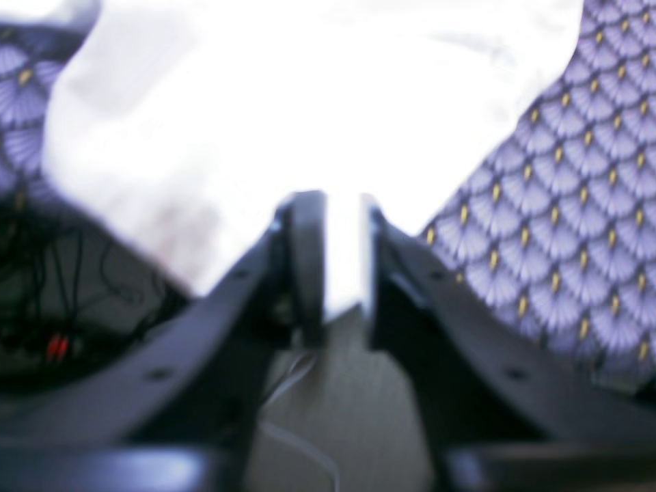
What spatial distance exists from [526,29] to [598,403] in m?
0.266

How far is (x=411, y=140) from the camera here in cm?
20.9

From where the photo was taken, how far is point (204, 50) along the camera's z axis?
7.68 inches

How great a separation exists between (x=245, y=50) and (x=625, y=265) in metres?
0.250

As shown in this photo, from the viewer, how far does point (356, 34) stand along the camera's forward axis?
0.717 ft

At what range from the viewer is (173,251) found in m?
0.173

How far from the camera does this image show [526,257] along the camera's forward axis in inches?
8.20

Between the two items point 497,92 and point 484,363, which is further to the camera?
point 497,92

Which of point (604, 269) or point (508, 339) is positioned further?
point (604, 269)

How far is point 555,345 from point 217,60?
235 millimetres

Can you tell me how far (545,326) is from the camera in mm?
199

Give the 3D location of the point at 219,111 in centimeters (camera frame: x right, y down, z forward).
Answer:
(-5.5, -6.8, 19.1)

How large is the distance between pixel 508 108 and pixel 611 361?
0.158 m

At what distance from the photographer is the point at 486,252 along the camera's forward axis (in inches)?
8.05

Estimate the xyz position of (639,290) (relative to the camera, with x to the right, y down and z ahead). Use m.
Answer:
(0.184, 0.026, 0.213)

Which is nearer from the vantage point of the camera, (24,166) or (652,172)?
(24,166)

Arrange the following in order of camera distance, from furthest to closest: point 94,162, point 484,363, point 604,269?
1. point 604,269
2. point 94,162
3. point 484,363

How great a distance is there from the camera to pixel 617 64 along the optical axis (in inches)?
9.83

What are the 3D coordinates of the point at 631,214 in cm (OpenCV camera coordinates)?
(18.8, -2.0, 22.5)

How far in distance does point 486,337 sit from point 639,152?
258 mm

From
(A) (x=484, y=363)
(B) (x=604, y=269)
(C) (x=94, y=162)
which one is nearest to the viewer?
(A) (x=484, y=363)

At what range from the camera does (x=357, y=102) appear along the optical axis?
0.209 metres

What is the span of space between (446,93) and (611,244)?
0.134 m
